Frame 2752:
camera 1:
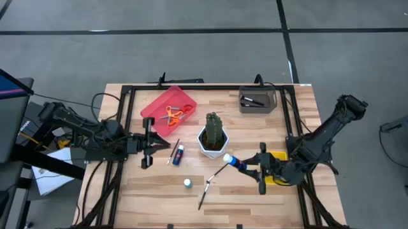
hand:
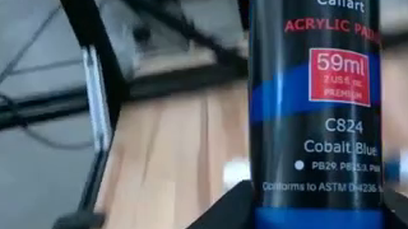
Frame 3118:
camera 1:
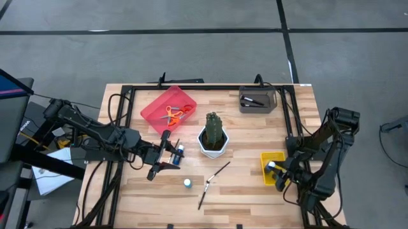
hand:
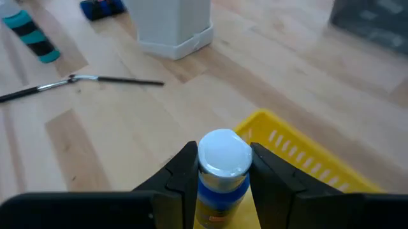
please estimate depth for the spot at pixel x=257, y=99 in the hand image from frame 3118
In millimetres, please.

It's 260 mm away.

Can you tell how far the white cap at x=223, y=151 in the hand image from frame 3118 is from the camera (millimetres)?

The camera is 97 mm from the white cap at x=223, y=151 in the hand image from frame 3118.

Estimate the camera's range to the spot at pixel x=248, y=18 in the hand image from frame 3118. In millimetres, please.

Maybe 366 mm.

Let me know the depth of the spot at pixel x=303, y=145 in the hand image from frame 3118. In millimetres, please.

Roughly 159 mm.

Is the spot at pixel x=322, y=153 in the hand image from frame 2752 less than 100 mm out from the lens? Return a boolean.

true

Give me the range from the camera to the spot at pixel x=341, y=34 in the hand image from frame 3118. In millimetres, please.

That's 318 mm.

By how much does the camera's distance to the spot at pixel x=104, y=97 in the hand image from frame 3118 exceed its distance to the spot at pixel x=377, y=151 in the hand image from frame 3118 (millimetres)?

81 mm farther.

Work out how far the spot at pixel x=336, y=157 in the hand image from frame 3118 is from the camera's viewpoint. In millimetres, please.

207 mm from the camera.

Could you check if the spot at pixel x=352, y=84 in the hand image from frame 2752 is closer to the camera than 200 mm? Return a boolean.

true

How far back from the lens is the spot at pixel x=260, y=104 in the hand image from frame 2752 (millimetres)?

94 mm.

